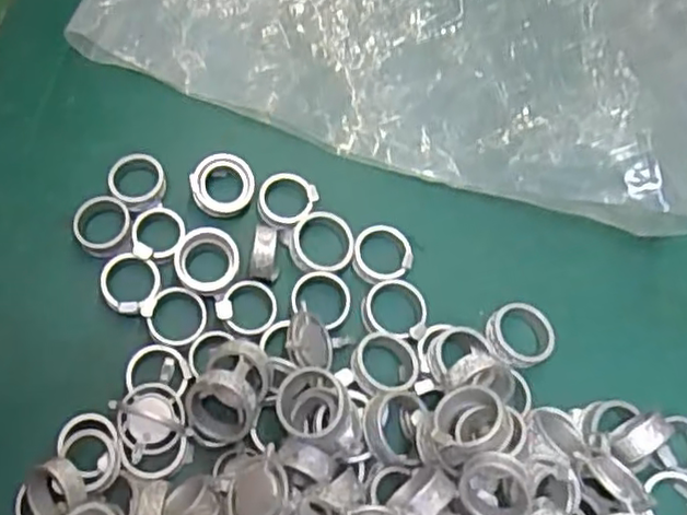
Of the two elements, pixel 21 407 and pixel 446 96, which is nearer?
pixel 21 407

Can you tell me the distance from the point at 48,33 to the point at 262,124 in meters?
0.12

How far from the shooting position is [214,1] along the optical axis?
35.3 cm

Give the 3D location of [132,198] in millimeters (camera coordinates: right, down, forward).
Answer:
(-95, -27, 309)

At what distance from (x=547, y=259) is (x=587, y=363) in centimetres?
4.6

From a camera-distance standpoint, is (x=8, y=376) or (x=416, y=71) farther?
(x=416, y=71)

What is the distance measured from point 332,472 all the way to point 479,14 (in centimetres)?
23.4

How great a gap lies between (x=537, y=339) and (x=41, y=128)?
243mm

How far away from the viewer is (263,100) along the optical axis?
0.34 metres

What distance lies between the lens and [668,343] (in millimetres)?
345

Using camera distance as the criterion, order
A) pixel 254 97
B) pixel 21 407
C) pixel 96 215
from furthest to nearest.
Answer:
pixel 254 97 > pixel 96 215 > pixel 21 407

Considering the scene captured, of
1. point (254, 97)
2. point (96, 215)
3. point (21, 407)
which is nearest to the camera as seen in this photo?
point (21, 407)

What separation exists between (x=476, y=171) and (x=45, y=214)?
19.7 centimetres

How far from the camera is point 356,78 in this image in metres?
0.36

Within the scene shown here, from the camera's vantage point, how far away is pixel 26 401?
0.924ft

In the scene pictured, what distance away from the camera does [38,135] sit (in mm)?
323

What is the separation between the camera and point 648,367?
341 mm

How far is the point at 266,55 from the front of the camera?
34.9 centimetres

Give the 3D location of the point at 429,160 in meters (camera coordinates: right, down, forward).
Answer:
(0.037, -0.047, 0.344)

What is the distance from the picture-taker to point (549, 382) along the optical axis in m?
0.33

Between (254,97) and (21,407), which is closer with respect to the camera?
(21,407)

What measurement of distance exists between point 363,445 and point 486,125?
0.514 feet

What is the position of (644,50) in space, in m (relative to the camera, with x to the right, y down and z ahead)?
(0.131, -0.095, 0.344)
